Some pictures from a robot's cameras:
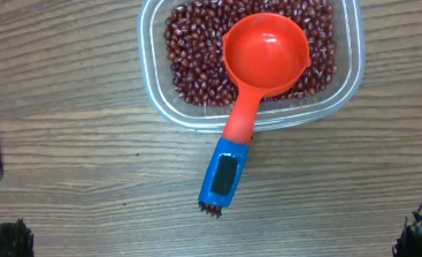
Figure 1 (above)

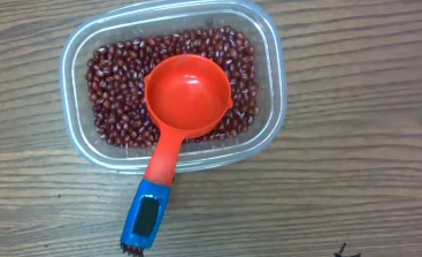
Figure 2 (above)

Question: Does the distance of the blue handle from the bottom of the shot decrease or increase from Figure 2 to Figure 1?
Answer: increase

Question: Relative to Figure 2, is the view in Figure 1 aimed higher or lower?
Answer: lower

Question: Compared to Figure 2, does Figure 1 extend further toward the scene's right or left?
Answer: left

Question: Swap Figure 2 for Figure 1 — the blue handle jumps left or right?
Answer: right

